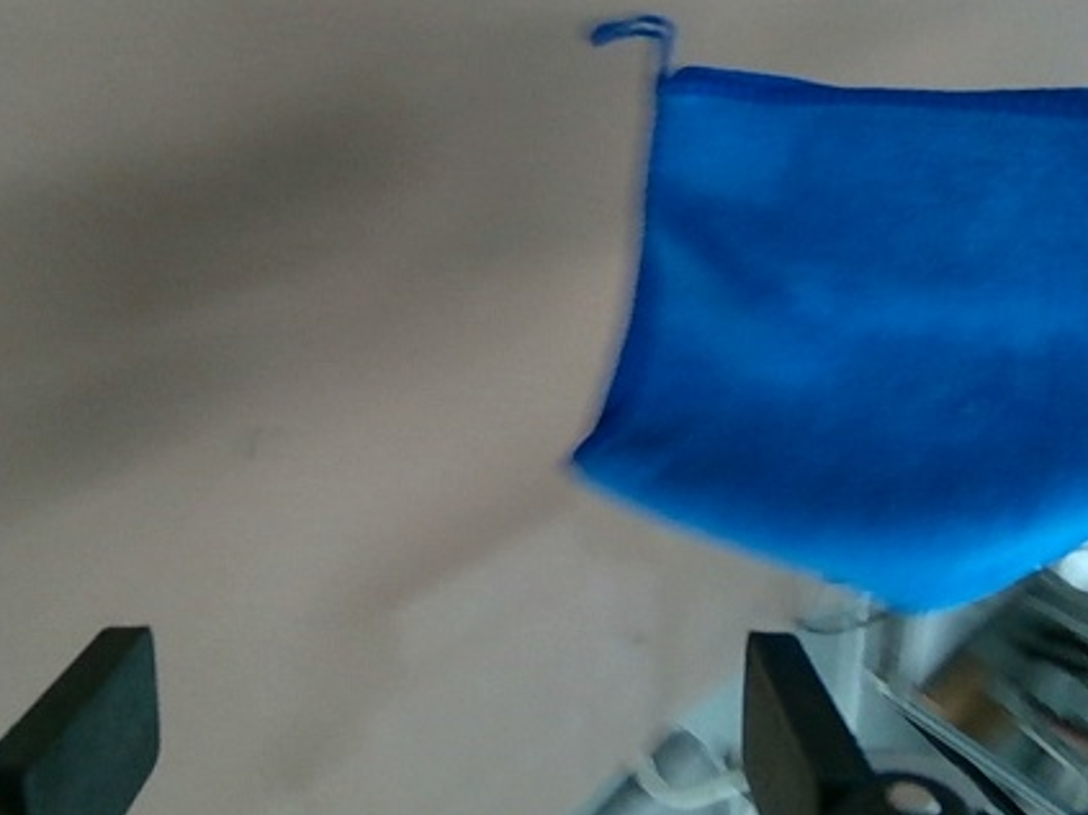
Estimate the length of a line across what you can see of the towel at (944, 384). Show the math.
Physical span: about 18.6 cm
Edges: (922, 609), (973, 94)
Span in pixels = sqrt((973 - 922)^2 + (609 - 94)^2) = 518 px
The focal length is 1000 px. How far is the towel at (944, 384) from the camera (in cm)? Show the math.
Distance from the camera = focal length * physical span / span in pixels = 1000 * 18.6 / 518 = 35.9 cm
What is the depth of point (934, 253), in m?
0.360
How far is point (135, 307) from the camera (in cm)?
50.7
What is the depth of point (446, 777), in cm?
79.5
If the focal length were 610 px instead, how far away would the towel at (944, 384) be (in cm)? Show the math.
Distance from the camera = focal length * physical span / span in pixels = 610 * 18.6 / 518 = 21.9 cm
